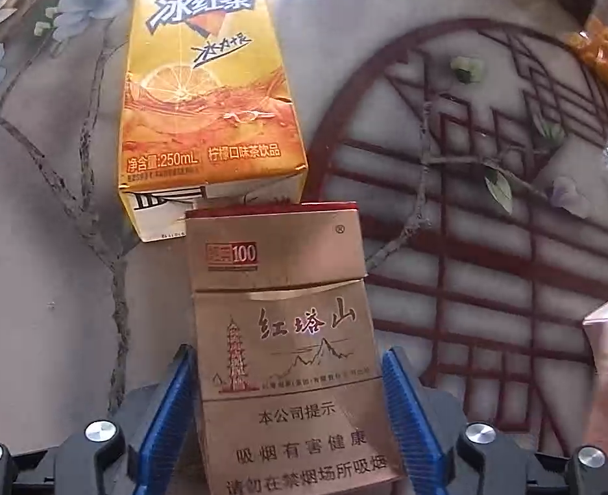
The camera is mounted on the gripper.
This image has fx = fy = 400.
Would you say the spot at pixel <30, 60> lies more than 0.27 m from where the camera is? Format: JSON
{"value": false}

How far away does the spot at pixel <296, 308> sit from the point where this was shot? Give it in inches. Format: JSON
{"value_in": 4.5}

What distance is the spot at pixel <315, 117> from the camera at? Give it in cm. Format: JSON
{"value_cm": 16.7}

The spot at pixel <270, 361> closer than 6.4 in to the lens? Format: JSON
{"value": true}

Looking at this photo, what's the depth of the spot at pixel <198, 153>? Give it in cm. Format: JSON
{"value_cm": 11.0}

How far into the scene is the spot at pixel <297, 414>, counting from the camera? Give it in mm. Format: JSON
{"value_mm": 105}

